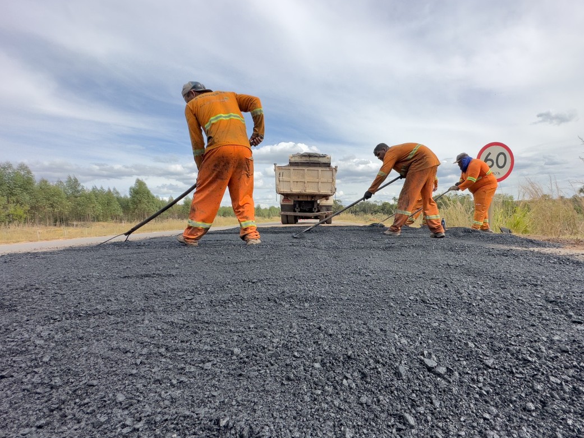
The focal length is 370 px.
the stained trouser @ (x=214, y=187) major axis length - 3 ft
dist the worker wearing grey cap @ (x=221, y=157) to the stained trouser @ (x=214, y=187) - 1 ft
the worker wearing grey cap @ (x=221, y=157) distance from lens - 13 ft
